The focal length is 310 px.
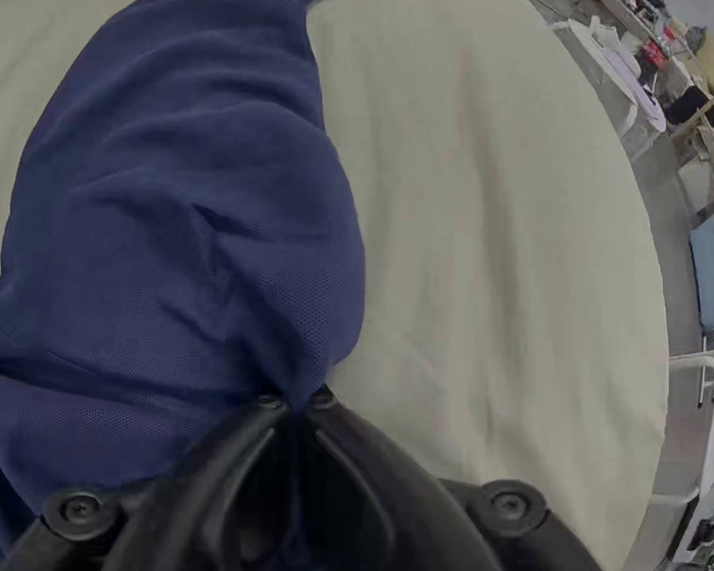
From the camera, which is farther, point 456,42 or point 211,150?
point 456,42

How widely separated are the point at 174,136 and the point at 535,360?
0.650ft

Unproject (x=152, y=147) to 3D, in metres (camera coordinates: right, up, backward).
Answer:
(-0.088, 0.060, -0.103)

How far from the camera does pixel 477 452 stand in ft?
0.409

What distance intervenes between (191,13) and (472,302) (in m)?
0.236

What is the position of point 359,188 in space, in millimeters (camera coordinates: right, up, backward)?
(2, 42, -132)

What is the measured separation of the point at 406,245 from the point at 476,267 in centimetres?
3.7

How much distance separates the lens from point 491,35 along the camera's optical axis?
0.206m

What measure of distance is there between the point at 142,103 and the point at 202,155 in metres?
0.055

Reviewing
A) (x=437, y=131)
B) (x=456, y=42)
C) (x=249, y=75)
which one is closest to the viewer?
(x=249, y=75)

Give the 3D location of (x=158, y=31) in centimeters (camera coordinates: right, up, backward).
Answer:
(-11.5, 15.8, -11.6)

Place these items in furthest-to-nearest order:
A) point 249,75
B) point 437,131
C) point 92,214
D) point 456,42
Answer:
point 456,42 > point 437,131 > point 249,75 > point 92,214

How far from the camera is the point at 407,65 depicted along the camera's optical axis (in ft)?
0.528

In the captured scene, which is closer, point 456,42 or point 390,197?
point 390,197

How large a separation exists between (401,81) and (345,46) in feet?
0.145

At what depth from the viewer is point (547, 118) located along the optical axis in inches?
7.31

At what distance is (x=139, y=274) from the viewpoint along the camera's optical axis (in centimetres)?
10.1

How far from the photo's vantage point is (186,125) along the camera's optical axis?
0.106m

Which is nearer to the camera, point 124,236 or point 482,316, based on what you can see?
point 124,236

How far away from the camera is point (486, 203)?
0.478 feet

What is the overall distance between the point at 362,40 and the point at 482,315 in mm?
182

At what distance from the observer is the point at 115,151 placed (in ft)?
0.328

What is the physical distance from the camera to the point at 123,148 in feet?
0.330
